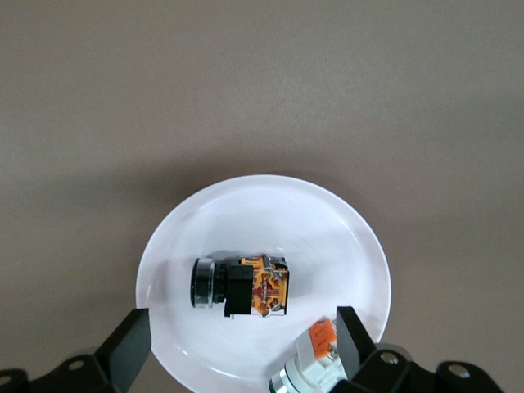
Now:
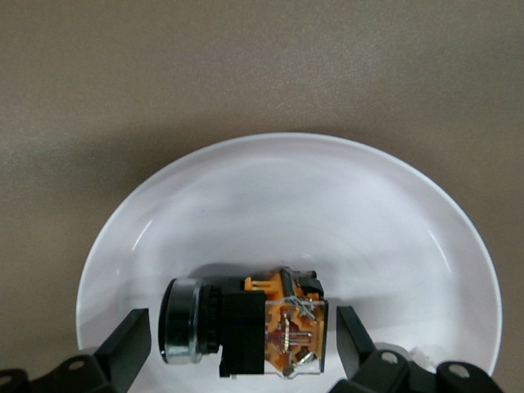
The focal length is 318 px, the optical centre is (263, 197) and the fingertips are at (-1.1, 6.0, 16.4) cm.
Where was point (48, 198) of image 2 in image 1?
[116, 205]
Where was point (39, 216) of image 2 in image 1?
[110, 217]
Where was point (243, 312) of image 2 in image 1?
[240, 277]
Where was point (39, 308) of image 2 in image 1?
[108, 277]
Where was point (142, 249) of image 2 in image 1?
[178, 239]
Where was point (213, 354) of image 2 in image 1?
[220, 303]
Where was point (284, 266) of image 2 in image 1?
[265, 253]
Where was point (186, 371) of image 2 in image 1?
[205, 313]
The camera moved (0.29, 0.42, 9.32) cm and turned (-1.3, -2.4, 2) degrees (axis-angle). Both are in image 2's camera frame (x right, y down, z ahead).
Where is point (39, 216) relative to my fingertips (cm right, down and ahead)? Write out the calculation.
Same point in image 1: (110, 217)
Lens distortion: small
With the camera's turn undone = (110, 217) rotated by (1.3, 2.4, -2) degrees = (127, 214)
Disparity in x = 127 − 39 = 88 px
Pixels from centre = 127 − 263 = -136 px
Depth = (focal length × move right − pixels from centre × move ahead) ÷ disparity = (318 × 0.29 − (-136) × 9.32) ÷ 88 = (92.22 − (-1267.52)) ÷ 88 = 1359.74 ÷ 88 = 15.5 cm
Right of the camera ≈ -11.1 cm
Down from the camera ≈ 0.9 cm
From the fingertips = (right, down, depth) − fingertips = (-11.1, 0.9, 15.5) − (-1.1, 6.0, 16.4) = (-10.0, -5.1, -0.9) cm
Would the fingertips close on that exact spot? no
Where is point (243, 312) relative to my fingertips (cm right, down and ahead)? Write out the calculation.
Same point in image 1: (240, 277)
Lens distortion: small
With the camera's turn undone = (240, 277) rotated by (1.3, 2.4, -2) degrees = (256, 270)
Disparity in y = 270 − 312 = -42 px
Pixels from centre = 270 − 197 = 73 px
Depth = (focal length × move down − pixels from centre × move ahead) ÷ disparity = (318 × 0.42 − 73 × 9.32) ÷ (-42) = (133.56 − 680.36) ÷ (-42) = -546.8 ÷ (-42) = 13.0 cm
Right of the camera = (x − centre x) × depth ÷ focal length = (243 − 263) × 13.0 ÷ 318 = -0.8 cm
Down from the camera = (y − centre y) × depth ÷ focal length = (312 − 197) × 13.0 ÷ 318 = 4.7 cm
From the fingertips = (right, down, depth) − fingertips = (-0.8, 4.7, 13.0) − (-1.1, 6.0, 16.4) = (0.3, -1.3, -3.4) cm
Would the fingertips close on that exact spot? maybe
